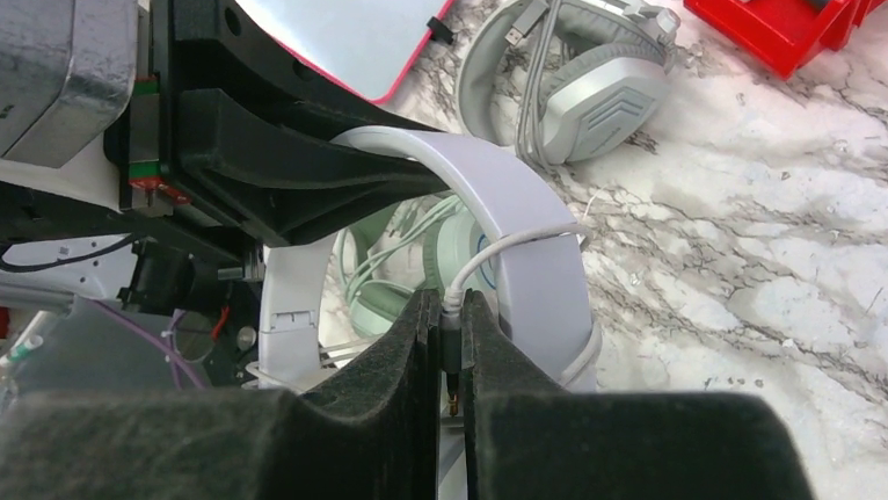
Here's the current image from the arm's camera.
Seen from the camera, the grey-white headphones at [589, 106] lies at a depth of 39.7 cm.
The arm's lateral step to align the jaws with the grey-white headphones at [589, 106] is 9.9 cm to the right.
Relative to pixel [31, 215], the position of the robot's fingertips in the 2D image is lower.
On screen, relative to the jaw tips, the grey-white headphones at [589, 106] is higher.
